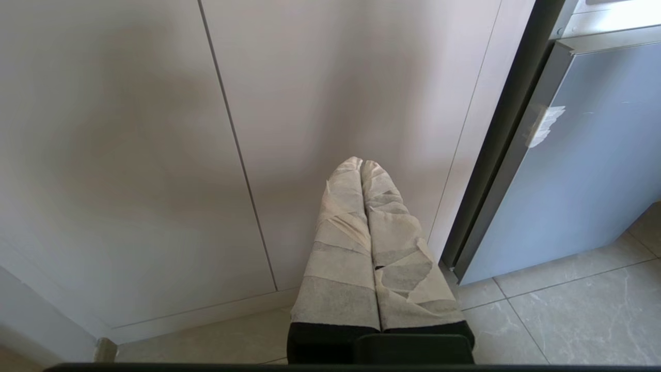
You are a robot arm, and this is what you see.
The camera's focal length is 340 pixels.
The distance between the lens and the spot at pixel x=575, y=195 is 86.4 cm.
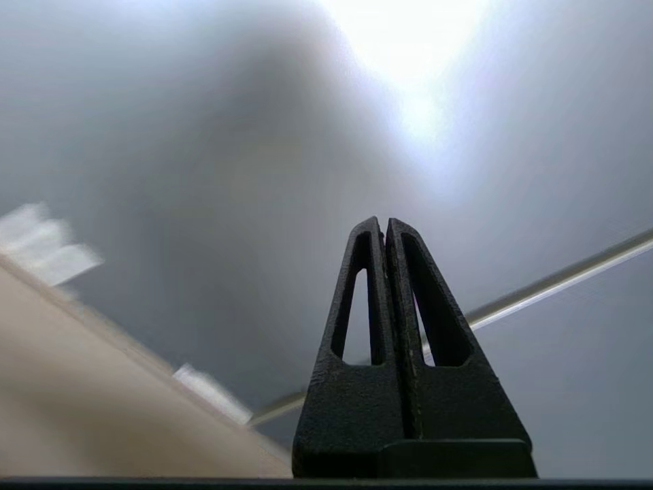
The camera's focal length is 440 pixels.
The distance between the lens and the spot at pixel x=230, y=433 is 59.3 cm.
